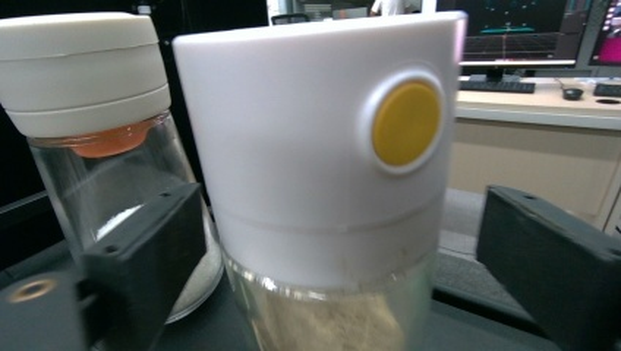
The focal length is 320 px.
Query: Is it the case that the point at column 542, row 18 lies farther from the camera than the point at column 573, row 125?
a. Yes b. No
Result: a
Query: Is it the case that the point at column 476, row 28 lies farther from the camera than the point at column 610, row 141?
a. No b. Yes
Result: b
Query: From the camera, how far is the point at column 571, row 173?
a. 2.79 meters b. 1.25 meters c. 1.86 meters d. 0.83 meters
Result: b
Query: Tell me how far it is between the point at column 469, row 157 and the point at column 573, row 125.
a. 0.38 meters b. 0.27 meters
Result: a
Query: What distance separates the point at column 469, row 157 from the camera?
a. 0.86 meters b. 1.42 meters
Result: b
